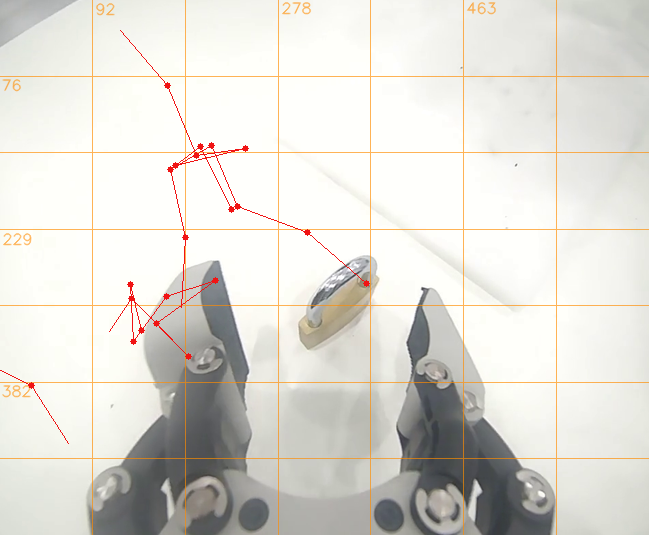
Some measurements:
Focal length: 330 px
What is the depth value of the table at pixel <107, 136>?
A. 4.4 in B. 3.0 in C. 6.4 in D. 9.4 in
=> D
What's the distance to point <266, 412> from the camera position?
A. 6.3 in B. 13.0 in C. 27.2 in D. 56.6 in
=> A
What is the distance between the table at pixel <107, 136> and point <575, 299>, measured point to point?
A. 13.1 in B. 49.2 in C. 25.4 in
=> A
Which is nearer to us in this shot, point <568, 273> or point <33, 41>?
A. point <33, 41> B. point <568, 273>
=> B
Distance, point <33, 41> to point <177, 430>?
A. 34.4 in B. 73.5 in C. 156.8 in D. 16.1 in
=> D
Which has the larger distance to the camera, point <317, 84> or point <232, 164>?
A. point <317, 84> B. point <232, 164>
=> A
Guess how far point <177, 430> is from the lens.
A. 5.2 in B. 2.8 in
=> B
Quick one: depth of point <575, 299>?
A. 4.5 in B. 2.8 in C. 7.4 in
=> C
